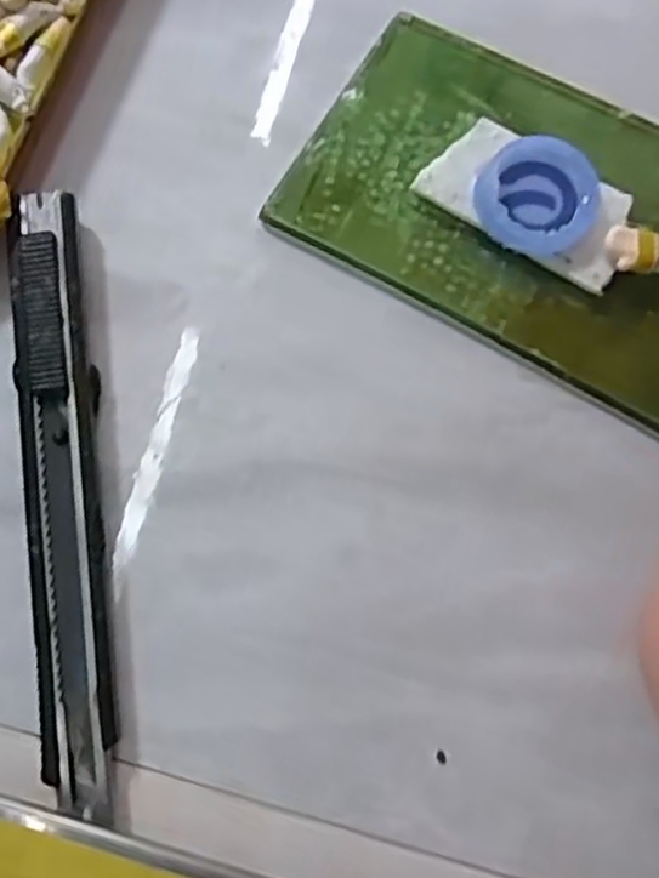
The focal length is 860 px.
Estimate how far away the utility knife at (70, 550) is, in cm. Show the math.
Edge pixels: (45, 194), (82, 820)
Actual span parallel to the image plane ≈ 13.0 cm
Span in the image = sqrt((82 - 45)^2 + (820 - 194)^2) = 627 px
Depth = focal length * actual span / span in the image = 860 * 13.0 / 627 = 17.8 cm
